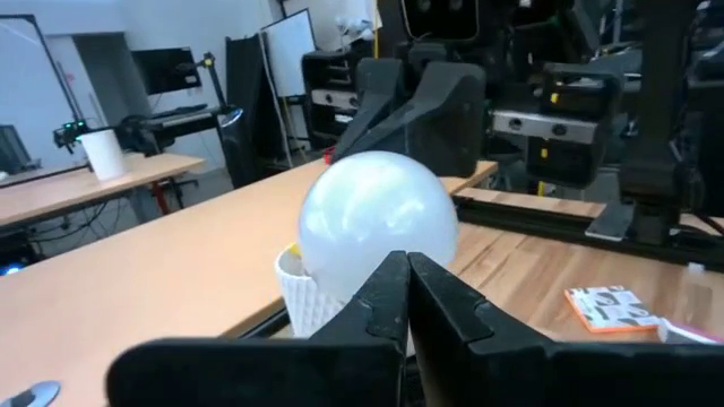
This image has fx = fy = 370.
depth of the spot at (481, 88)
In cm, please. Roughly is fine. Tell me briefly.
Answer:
The spot at (481, 88) sits about 17 cm away.
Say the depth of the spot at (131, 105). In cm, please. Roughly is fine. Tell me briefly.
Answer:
Around 350 cm.
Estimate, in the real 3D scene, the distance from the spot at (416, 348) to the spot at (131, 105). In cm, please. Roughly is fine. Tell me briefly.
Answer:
That's roughly 422 cm.
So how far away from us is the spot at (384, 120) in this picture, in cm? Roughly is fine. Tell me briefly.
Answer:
Close to 17 cm.
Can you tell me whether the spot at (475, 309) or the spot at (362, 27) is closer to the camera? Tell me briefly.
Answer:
The spot at (475, 309), by the look of it.
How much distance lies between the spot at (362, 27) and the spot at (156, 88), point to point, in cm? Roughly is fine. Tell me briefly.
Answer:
Somewhere around 189 cm.
